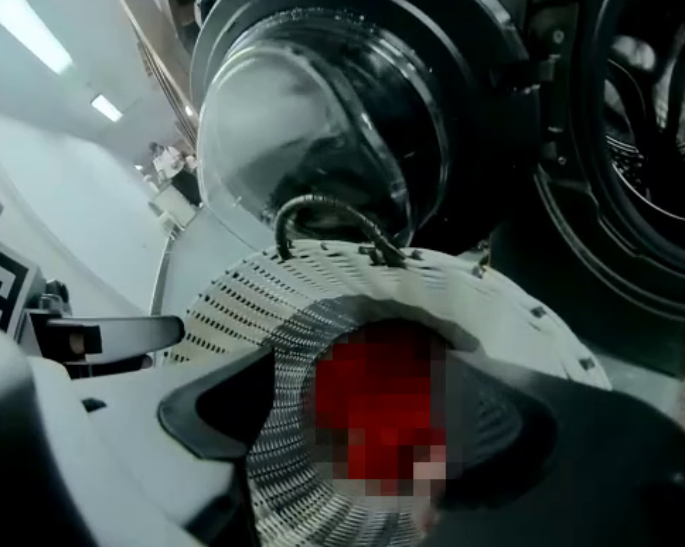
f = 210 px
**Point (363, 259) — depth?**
Point (363, 259) sits about 171 millimeters away.

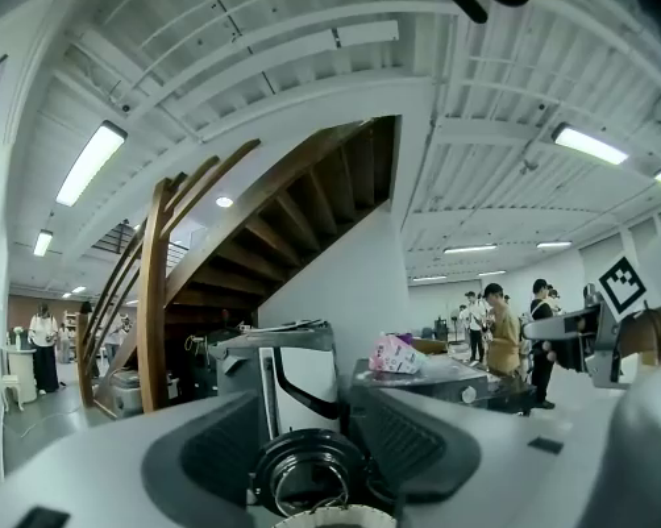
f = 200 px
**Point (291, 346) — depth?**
Point (291, 346) sits about 911 millimeters away.

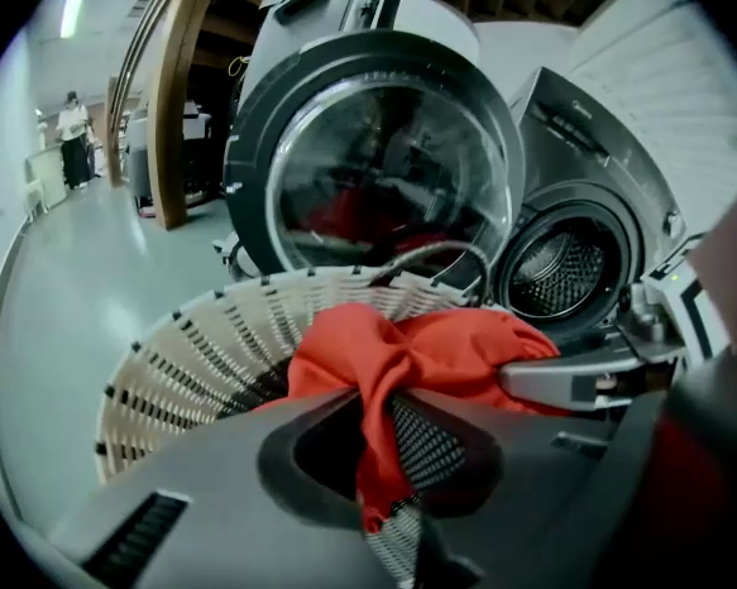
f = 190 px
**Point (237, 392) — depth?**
Point (237, 392) sits about 188 millimeters away.

